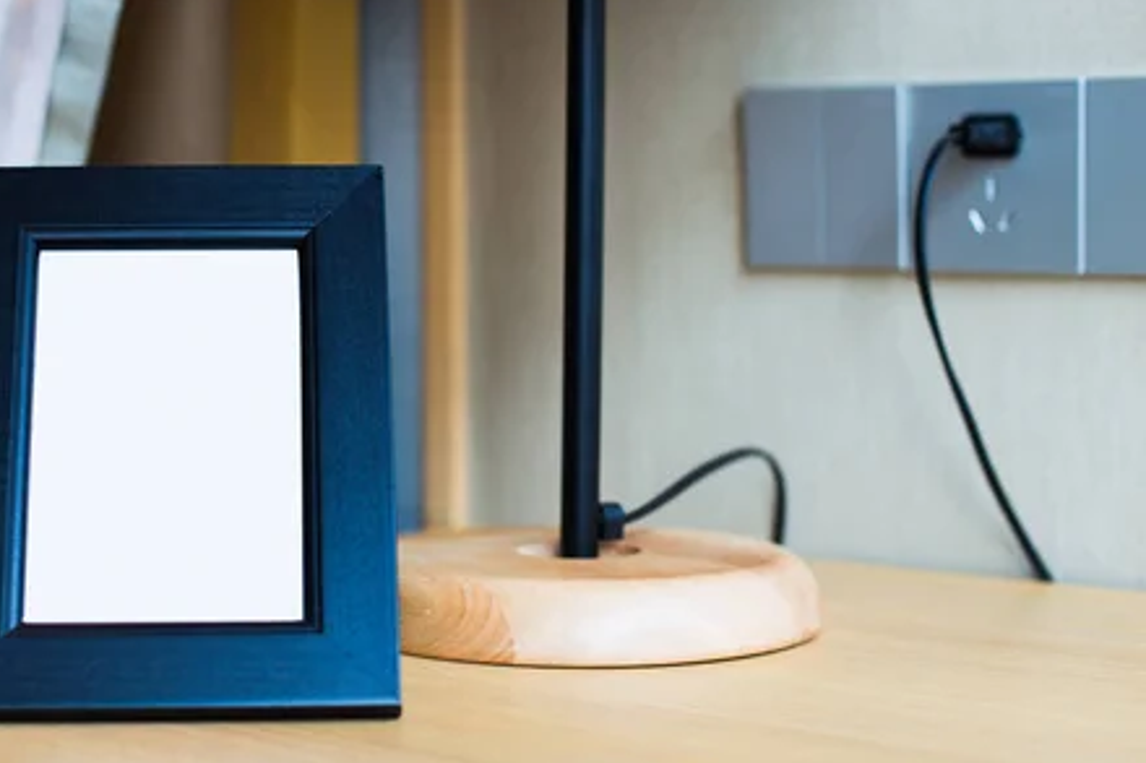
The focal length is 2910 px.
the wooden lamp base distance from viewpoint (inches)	45.5
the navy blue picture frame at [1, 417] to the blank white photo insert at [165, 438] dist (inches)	2.5
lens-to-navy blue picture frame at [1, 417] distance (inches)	44.2
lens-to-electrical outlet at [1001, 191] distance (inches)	53.2
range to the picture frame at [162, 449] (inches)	44.6
